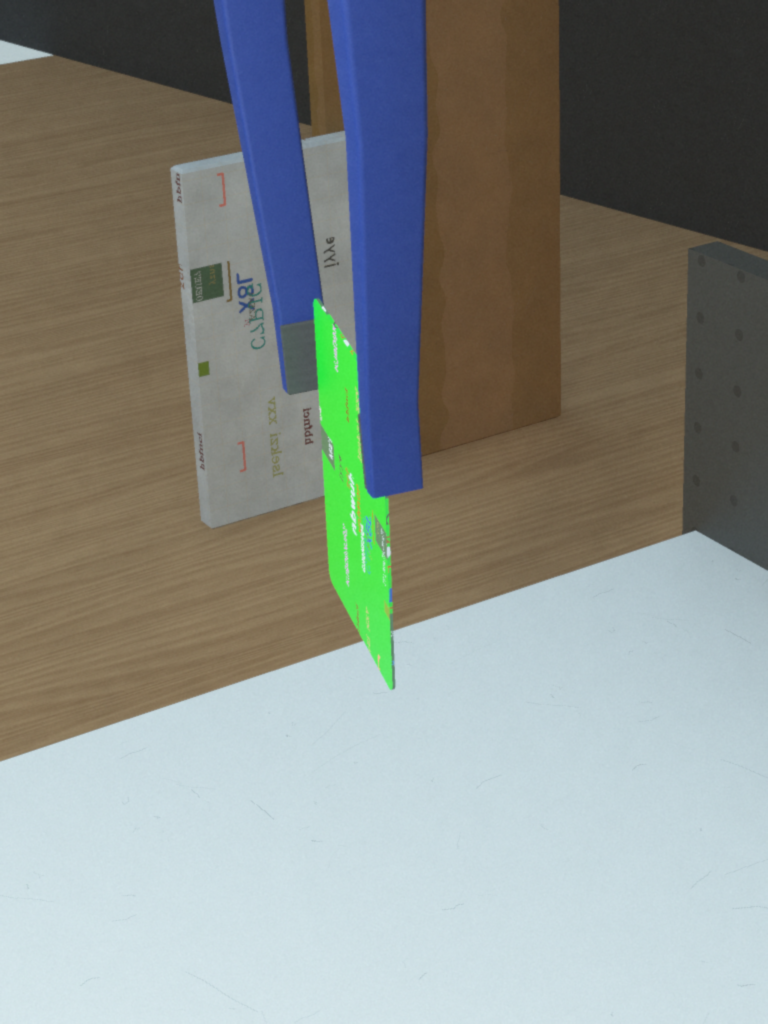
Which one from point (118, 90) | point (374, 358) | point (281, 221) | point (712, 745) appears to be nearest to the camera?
point (374, 358)

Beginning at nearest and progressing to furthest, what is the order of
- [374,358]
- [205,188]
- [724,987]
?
1. [374,358]
2. [724,987]
3. [205,188]

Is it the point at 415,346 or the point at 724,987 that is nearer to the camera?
the point at 415,346

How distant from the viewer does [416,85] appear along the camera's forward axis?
431 mm

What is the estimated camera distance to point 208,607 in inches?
102.37

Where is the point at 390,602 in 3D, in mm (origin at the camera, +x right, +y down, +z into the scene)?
(2, 22, 516)

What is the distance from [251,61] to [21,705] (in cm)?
194.1

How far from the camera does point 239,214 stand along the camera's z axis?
2.65m

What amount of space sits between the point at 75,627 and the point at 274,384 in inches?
16.85

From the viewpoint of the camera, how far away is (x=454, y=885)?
905 millimetres

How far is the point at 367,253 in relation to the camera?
44.9 centimetres

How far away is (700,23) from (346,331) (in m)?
1.21

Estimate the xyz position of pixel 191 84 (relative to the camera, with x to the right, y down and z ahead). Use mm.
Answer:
(-437, -972, 4848)

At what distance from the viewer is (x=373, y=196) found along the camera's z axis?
441 millimetres

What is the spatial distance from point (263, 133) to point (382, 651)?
133mm

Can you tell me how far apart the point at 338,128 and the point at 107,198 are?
1.52 m

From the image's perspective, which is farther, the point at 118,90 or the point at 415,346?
the point at 118,90

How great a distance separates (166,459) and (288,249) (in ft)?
8.14

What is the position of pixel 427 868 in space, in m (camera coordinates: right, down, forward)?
(0.019, 0.153, 0.917)

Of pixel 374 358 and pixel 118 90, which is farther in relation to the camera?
pixel 118 90

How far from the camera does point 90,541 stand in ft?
9.12

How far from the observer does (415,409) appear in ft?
1.57

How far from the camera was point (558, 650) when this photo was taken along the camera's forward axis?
3.555ft
